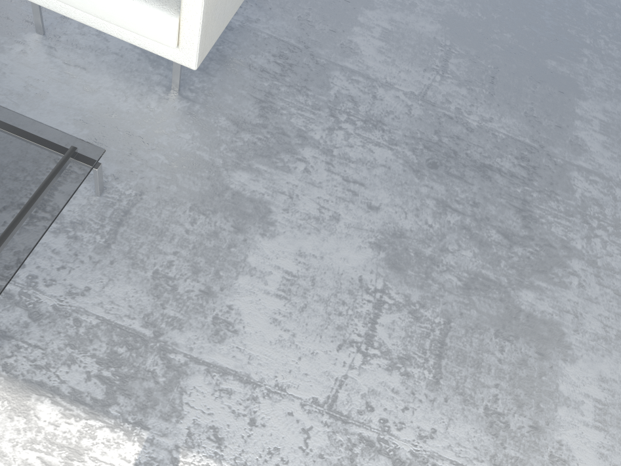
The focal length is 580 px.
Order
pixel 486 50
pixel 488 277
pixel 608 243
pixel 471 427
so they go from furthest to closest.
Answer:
pixel 486 50 > pixel 608 243 > pixel 488 277 > pixel 471 427

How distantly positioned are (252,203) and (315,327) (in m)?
0.53

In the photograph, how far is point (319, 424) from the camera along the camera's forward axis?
5.88ft

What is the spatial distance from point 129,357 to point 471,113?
1.91 m

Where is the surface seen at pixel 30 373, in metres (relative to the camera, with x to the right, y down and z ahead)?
(-0.81, 0.41, 1.66)

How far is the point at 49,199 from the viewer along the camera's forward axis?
1.76 metres

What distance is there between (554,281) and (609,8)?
7.27 feet

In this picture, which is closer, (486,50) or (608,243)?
(608,243)

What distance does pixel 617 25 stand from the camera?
11.6 ft

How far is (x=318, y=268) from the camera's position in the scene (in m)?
2.09

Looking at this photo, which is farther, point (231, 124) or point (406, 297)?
point (231, 124)

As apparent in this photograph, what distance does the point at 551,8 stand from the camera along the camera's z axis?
3453mm

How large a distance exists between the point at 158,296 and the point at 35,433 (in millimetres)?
527

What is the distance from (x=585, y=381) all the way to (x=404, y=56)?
1.68 metres

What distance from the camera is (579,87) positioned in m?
3.09

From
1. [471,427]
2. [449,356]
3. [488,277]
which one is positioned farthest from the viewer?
[488,277]

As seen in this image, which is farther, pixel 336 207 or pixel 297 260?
pixel 336 207

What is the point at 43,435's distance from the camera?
1.59m

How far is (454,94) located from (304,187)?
102cm

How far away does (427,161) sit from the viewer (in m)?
2.52

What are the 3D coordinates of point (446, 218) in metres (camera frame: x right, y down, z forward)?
(0.55, -0.06, 2.37)

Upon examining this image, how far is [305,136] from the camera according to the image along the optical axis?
2.42 m

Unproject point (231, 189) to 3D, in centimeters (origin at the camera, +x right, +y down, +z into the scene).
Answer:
(-30, -16, 219)
